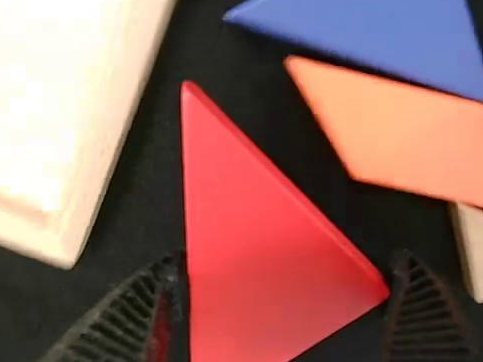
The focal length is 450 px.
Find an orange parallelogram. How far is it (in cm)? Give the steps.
Location: (409, 135)
Endpoints: (392, 188), (417, 86)
Size in the image = √((417 - 392)² + (188 - 86)²) = 105 px
True size ≈ 2.7 cm
Distance from the camera = focal length · true size / size in the image = 450 · 2.7 / 105 = 11.6 cm
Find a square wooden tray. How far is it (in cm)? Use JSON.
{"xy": [15, 90], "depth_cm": 11.7}
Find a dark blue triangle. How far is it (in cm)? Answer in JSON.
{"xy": [374, 25], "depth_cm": 10.4}
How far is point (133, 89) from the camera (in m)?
0.116
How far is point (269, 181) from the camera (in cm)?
11.4
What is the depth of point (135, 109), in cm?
12.0
